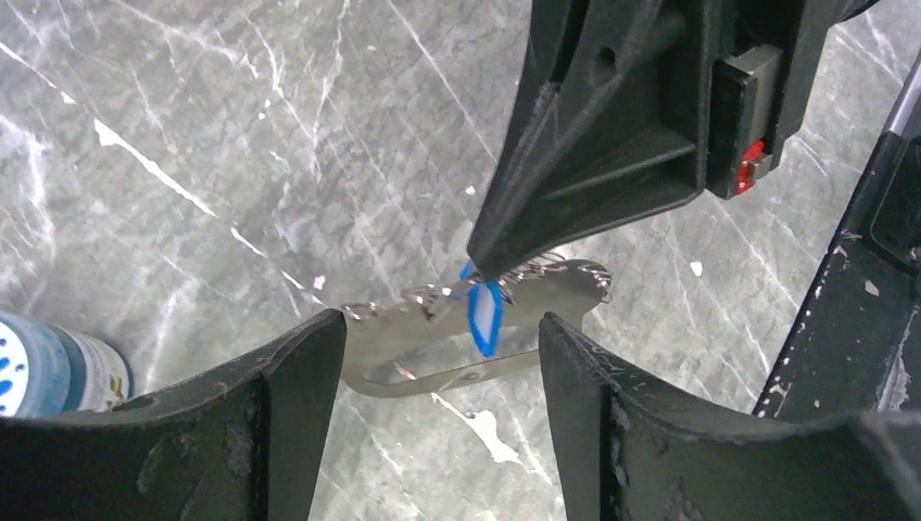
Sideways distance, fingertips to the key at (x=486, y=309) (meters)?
Right by 0.016 m
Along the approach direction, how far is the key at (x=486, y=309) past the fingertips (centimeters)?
Approximately 2.0 cm
